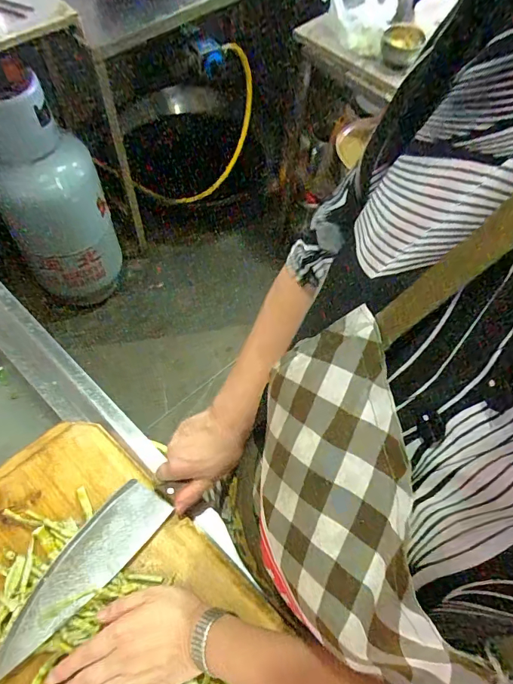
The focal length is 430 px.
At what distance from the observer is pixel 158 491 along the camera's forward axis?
0.458 meters

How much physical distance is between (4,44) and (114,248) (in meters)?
0.600

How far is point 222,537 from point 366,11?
150.7cm

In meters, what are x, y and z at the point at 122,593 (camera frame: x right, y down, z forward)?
(-0.138, 0.257, 0.389)

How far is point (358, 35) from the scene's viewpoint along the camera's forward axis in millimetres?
1436

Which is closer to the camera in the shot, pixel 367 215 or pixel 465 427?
pixel 465 427

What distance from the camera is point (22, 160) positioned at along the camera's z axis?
4.556 ft

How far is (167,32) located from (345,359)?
1.812 metres

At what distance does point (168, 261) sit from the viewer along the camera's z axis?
6.366 feet

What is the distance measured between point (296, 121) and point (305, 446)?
162.6 centimetres

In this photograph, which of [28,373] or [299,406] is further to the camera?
[28,373]

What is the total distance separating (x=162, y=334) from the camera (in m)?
1.710

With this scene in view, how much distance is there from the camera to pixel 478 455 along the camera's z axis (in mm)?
182

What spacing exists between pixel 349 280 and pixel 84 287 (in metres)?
1.569

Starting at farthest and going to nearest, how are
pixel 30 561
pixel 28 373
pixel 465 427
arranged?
pixel 28 373 → pixel 30 561 → pixel 465 427

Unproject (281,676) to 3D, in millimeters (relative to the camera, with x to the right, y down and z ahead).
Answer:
(19, 252, 278)

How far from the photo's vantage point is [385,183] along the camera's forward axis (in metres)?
0.251

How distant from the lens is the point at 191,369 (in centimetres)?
177.8

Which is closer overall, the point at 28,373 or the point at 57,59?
the point at 28,373

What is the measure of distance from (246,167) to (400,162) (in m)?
1.675

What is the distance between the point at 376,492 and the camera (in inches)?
8.17

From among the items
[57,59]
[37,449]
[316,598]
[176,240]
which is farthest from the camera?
[176,240]

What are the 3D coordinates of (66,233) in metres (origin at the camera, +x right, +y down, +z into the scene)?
(-0.645, -0.345, 1.528)
